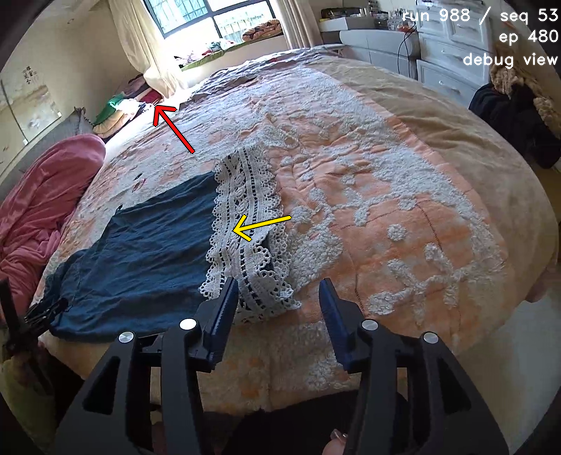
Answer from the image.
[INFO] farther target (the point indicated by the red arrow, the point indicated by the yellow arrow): point indicated by the red arrow
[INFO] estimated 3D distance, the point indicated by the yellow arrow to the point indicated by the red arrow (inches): 73.3
